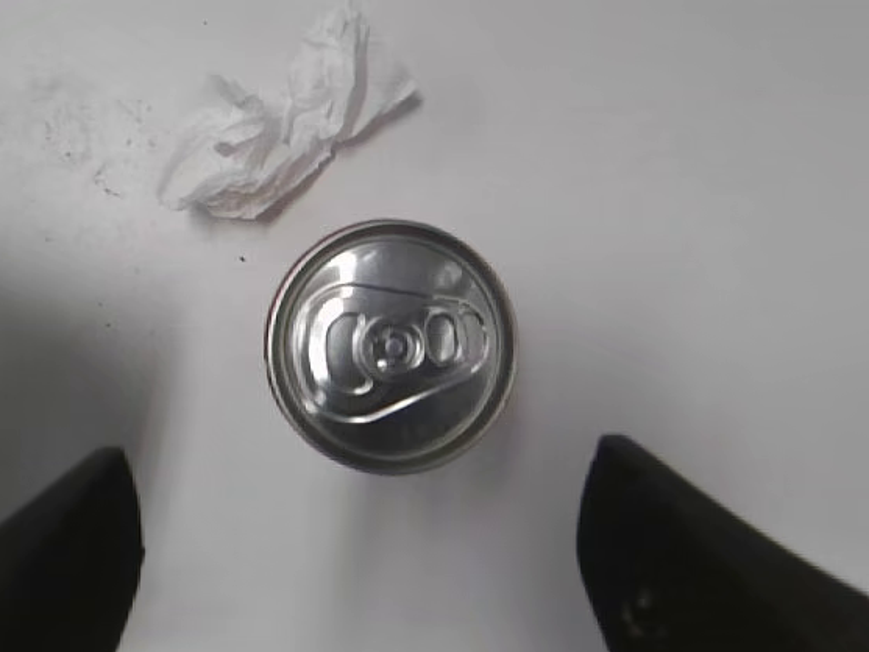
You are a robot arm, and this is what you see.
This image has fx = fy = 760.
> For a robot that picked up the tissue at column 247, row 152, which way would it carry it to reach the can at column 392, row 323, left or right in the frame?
right
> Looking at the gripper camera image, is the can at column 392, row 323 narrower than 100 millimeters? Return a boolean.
true
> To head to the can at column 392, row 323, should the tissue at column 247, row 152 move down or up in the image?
down
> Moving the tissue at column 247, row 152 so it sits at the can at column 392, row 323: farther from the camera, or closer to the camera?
closer
